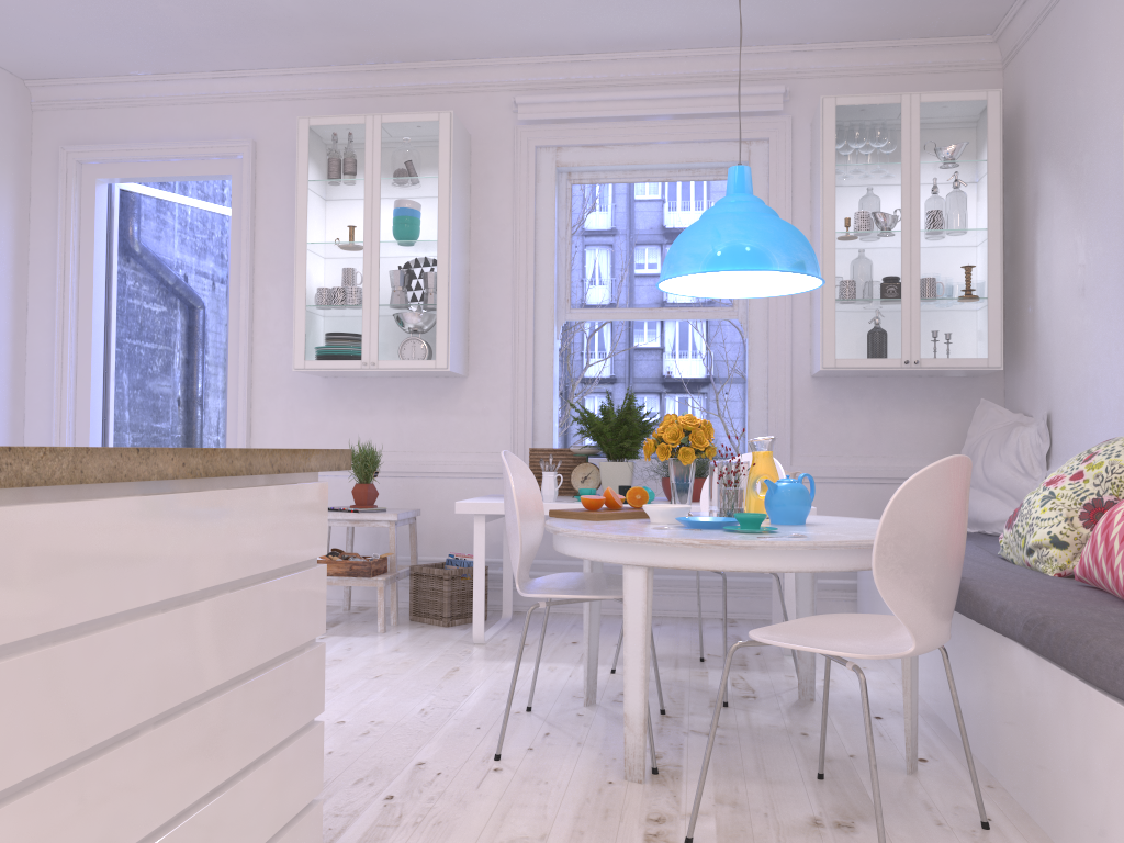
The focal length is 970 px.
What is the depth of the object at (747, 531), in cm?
263.2
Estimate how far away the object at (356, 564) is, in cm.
457.4
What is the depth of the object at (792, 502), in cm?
294.2
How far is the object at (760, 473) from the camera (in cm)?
311.8
